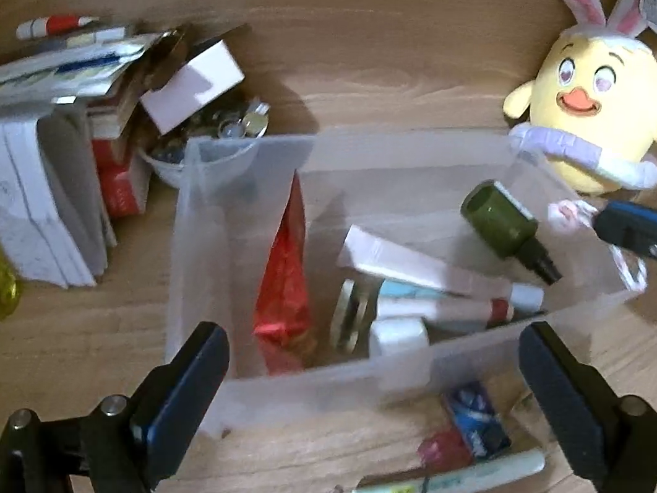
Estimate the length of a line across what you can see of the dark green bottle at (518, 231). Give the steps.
Real span ≈ 4.0 cm
Edges: (496, 254), (534, 216)
Span in pixels = √((534 − 496)² + (254 − 216)²) = 54 px
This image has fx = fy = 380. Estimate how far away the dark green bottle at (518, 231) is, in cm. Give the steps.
Distance from the camera = focal length × real span / span in pixels = 380 × 4.0 / 54 = 28.1 cm
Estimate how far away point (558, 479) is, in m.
0.168
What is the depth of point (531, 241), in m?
0.265
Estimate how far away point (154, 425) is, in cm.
6.1
